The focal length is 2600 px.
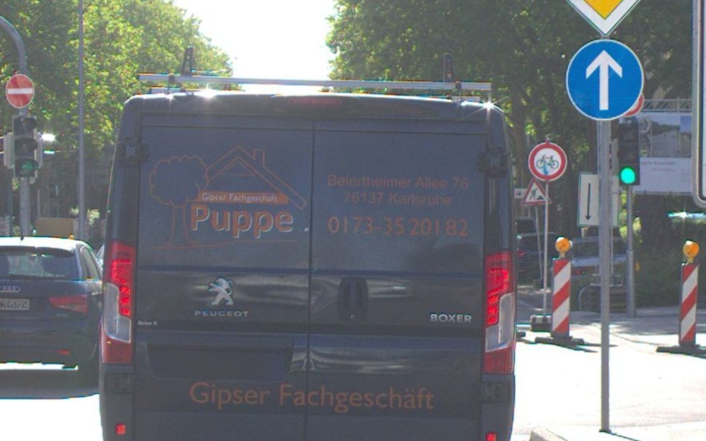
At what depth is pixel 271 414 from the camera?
1226cm

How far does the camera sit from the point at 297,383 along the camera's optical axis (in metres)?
12.2

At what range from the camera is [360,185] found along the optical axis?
40.2 feet

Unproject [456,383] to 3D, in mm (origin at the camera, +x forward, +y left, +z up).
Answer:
(12216, -490, -760)

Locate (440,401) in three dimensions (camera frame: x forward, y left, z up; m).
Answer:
(12.19, -0.41, -0.84)

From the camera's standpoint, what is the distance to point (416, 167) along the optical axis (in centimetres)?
1222

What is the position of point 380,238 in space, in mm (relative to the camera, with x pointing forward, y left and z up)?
(12206, -128, -84)

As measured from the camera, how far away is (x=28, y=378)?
26.3 m

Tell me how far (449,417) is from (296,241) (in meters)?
1.09

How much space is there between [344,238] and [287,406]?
831mm

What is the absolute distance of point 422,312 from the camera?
1219 centimetres

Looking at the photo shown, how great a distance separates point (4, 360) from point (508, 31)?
41.5m

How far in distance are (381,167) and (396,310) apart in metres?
0.67

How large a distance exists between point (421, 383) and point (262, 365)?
0.75 m

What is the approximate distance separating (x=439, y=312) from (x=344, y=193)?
28.1 inches

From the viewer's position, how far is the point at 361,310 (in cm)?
1222

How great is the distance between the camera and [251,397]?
482 inches

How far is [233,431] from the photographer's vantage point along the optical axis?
40.1 ft
